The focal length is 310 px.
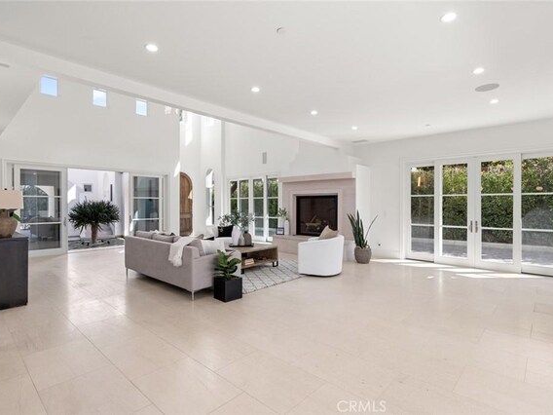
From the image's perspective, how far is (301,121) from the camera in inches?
223

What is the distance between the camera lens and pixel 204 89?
4164mm

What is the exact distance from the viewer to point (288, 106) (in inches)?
191

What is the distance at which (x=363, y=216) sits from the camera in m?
7.40

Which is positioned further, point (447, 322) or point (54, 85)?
point (54, 85)

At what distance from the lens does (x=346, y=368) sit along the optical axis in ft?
8.12

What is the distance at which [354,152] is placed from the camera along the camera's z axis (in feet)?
26.1

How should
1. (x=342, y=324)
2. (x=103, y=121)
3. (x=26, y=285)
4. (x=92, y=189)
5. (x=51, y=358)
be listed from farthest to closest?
(x=92, y=189) > (x=103, y=121) > (x=26, y=285) > (x=342, y=324) > (x=51, y=358)

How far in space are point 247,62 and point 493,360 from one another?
144 inches

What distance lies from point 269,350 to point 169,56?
3.07 metres

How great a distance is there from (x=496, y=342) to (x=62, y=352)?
3981 mm

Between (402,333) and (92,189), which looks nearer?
(402,333)

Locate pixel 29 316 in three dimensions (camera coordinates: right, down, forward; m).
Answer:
(-2.84, 1.25, 3.64)

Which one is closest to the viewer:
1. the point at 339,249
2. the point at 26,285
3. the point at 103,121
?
the point at 26,285

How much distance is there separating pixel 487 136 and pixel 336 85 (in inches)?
154

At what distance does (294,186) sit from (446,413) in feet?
22.4

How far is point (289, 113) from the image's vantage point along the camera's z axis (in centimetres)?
519

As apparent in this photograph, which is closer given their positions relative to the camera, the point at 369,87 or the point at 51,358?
the point at 51,358

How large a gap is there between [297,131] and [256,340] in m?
4.36

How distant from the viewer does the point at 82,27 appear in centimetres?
275

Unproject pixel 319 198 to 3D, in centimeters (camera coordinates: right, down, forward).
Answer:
(113, -24, 812)

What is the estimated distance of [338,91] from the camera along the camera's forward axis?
420cm

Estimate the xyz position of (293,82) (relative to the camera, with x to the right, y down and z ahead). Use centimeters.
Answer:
(22, -157, 392)
